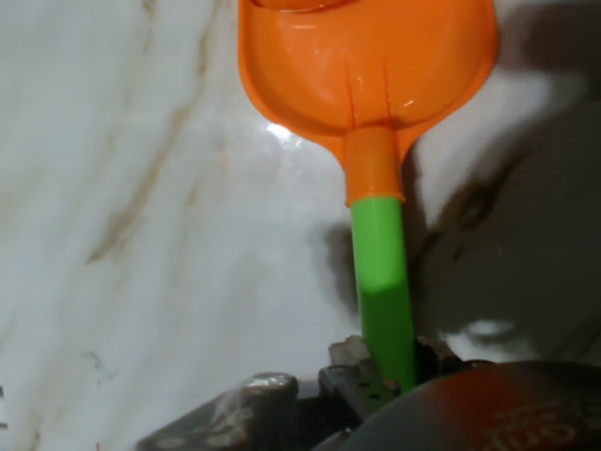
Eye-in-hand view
**Find the distance between the spot at pixel (455, 283) and the camera. (in inches) A rough figure will do.**
10 inches

**How much distance separates the camera from the spot at pixel (500, 120)? (in inches) A rough figure will do.**
10 inches

**i need the depth for the spot at pixel (331, 28)
(in inches) A rough figure will do.**
8 inches

**At what distance from the camera does the spot at pixel (428, 75) appear? (in inches) A rough figure will do.**
8 inches

**Of the spot at pixel (453, 80) and the spot at pixel (63, 75), which has the smaller depth?**
the spot at pixel (453, 80)

**Checking: how far is the spot at pixel (430, 216) from my camera right now? (in inches) A rough figure will do.**
10 inches

